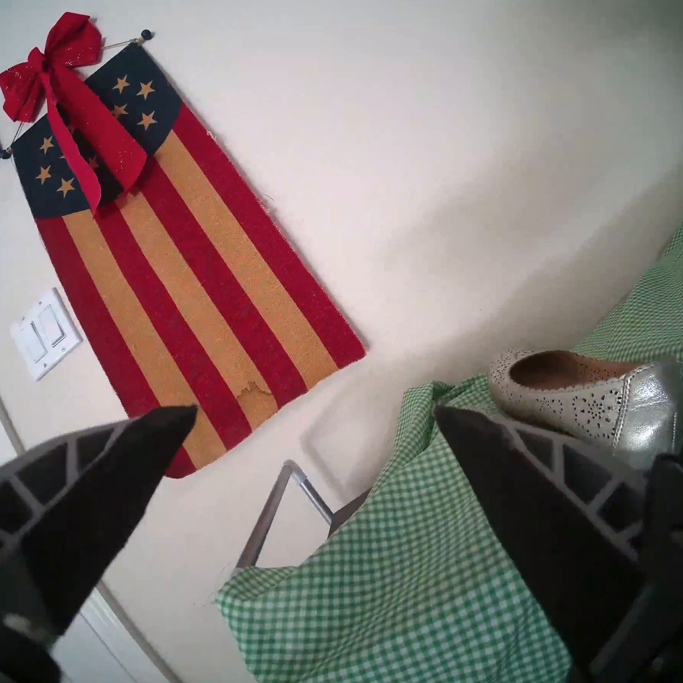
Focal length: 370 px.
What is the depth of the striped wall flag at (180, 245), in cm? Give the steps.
True size ≈ 33.5 cm
Opposite edges: (78, 318), (254, 194)
Size in the image = √((254 − 78)² + (318 − 194)²) = 215 px
Distance from the camera = focal length × true size ÷ size in the image = 370 × 33.5 ÷ 215 = 57.7 cm
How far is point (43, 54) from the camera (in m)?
0.606
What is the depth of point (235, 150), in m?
0.574
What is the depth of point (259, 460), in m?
0.515
